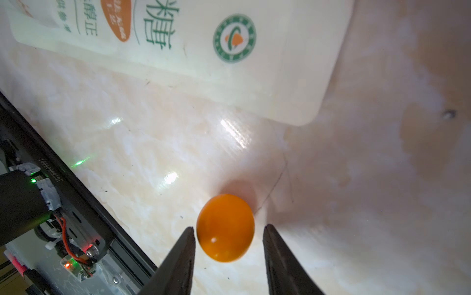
Does the hand have to go higher or lower in its camera image to point at the orange located at <224, 223>? up
